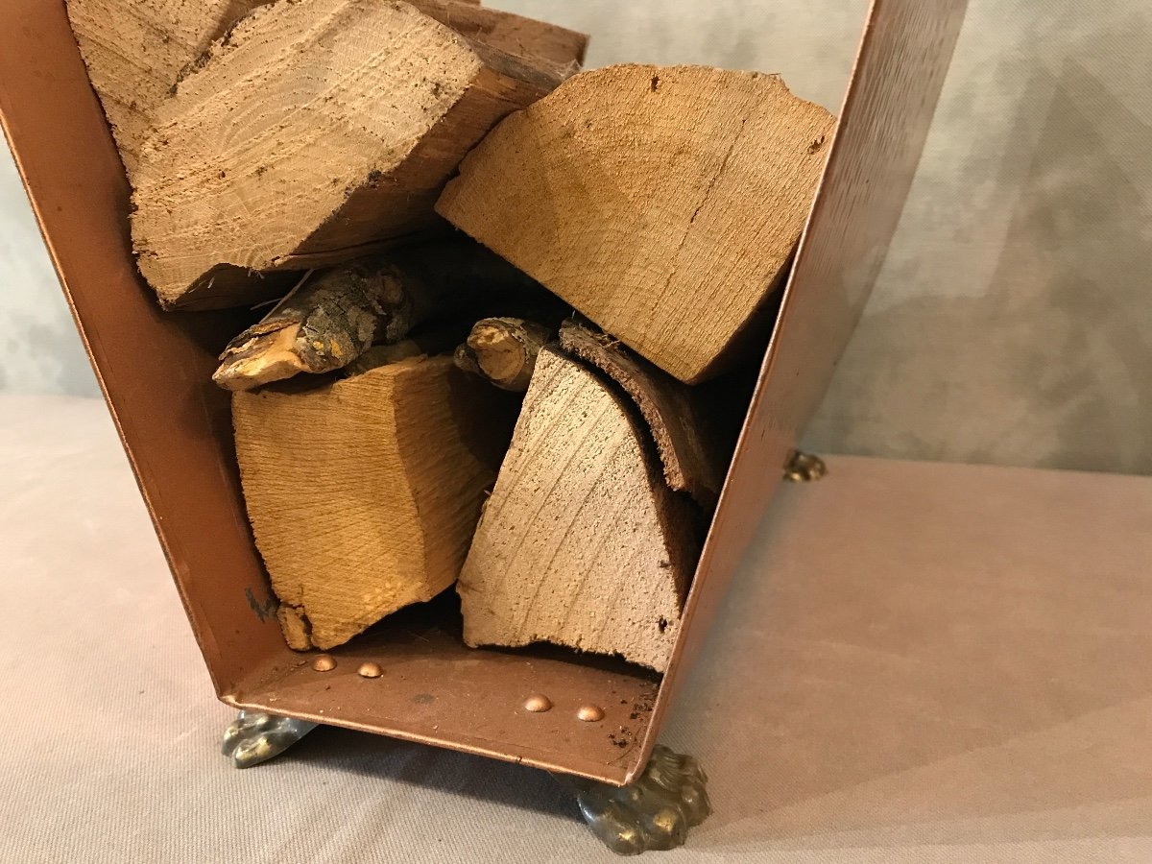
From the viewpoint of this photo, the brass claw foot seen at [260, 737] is 42.6 centimetres away.
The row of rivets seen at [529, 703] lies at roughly 41.5 centimetres from the camera.
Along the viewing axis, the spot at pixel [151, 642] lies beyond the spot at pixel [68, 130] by 12.6 centimetres.
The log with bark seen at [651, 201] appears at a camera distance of 38.7 centimetres.
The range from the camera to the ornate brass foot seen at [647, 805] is 39.1 centimetres.
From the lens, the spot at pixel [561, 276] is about 40.3 centimetres away.
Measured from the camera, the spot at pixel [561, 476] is 41.9 centimetres away.
